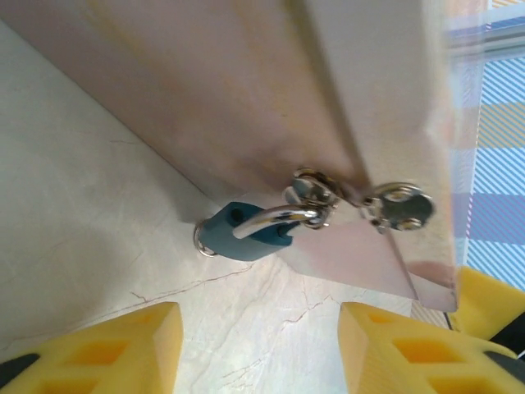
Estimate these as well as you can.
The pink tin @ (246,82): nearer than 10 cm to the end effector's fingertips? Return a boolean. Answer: True
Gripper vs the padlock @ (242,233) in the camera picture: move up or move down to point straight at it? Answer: Up.
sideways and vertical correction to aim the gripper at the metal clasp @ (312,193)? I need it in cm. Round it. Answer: Right: 1 cm, then up: 4 cm.
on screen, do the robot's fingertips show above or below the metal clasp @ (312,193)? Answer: Below.
